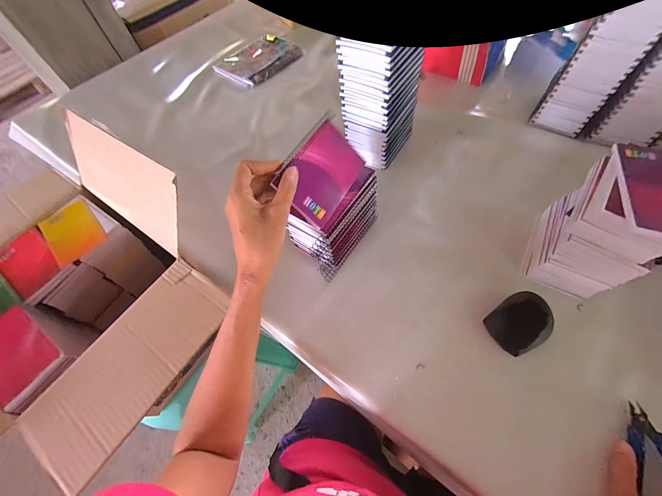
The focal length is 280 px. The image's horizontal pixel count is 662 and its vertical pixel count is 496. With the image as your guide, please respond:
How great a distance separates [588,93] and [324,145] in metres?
0.519

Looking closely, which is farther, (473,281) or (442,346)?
(473,281)

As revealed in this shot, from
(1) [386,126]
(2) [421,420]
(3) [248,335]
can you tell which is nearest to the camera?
(3) [248,335]

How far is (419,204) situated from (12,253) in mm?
694

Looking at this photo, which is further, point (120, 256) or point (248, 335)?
point (120, 256)

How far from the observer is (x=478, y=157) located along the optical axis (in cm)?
57.1

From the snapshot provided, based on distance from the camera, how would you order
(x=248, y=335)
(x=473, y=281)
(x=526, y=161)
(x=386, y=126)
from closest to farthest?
(x=248, y=335), (x=473, y=281), (x=386, y=126), (x=526, y=161)

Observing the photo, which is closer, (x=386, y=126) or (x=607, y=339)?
(x=607, y=339)

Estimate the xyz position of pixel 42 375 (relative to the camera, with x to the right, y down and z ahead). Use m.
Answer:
(-0.382, 0.169, 0.368)

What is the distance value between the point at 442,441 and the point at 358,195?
332mm

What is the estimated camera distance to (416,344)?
0.387 meters

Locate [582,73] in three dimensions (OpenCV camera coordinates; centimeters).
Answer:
(44.1, -30.7, 48.9)

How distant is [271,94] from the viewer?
68.5 centimetres

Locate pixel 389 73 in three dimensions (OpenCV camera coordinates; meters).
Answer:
(0.084, -0.252, 0.401)

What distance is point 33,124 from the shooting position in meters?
0.654

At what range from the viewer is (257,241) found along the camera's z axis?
11.28 inches

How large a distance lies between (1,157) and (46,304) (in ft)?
5.854

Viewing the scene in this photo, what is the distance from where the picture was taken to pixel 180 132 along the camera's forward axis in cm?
61.9

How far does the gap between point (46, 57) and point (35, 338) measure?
81.2 centimetres

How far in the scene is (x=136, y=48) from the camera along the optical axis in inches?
34.50

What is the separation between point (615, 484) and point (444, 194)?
427 millimetres

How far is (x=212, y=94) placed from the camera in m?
0.711

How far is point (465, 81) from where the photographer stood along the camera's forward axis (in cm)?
66.6
